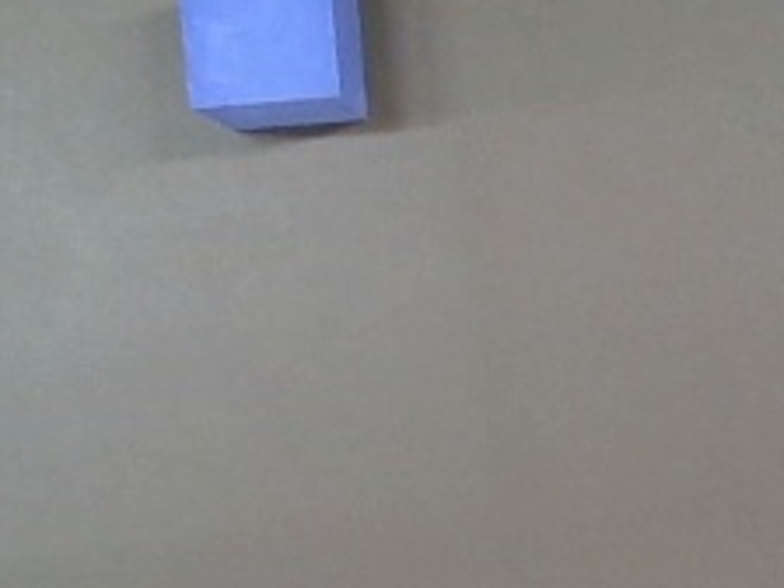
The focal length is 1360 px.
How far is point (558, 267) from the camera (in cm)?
58.0
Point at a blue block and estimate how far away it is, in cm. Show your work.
Pixel: (267, 8)
Endpoints: (182, 44), (360, 28)
Span in pixels = sqrt((360 - 182)^2 + (44 - 28)^2) = 179 px
Physical span: about 6.9 cm
Distance = focal length * physical span / span in pixels = 1360 * 6.9 / 179 = 52.4 cm
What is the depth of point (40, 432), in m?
0.596
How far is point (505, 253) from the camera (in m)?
0.580
